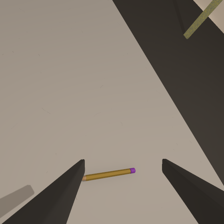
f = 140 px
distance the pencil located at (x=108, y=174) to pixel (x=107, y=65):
23 centimeters
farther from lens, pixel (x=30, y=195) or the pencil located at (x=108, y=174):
The pencil located at (x=108, y=174)
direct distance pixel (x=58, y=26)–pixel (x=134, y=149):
32 centimeters
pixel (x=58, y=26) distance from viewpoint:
31 centimeters
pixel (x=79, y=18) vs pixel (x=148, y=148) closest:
Pixel (x=148, y=148)
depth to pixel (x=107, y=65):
31 centimeters
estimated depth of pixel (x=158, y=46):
203 centimeters
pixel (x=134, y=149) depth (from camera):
24 centimeters
